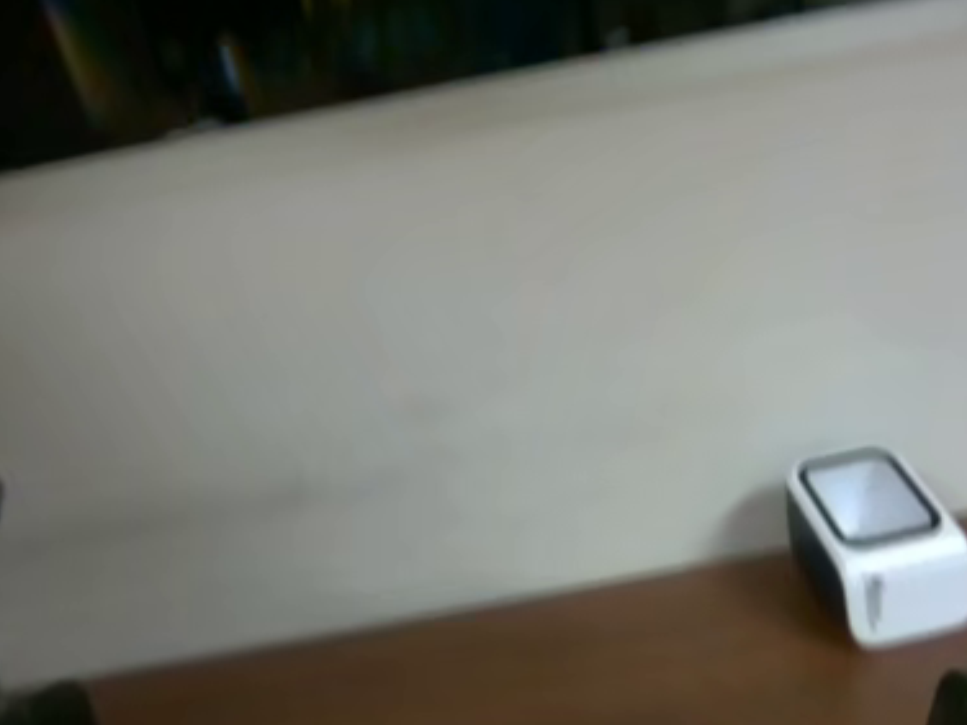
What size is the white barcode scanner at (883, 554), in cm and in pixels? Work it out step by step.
Actual size ~ 13.4 cm
Edges: (856, 452), (906, 641)
Apparent size = sqrt((906 - 856)**2 + (641 - 452)**2) = 196 px
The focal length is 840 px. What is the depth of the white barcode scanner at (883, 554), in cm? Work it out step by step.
Depth = focal length * actual size / apparent size = 840 * 13.4 / 196 = 57.4 cm
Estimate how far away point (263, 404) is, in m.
0.62
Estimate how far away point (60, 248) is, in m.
0.57
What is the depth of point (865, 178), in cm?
57.9
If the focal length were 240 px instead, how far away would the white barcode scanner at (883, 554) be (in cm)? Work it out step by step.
Depth = focal length * actual size / apparent size = 240 * 13.4 / 196 = 16.4 cm
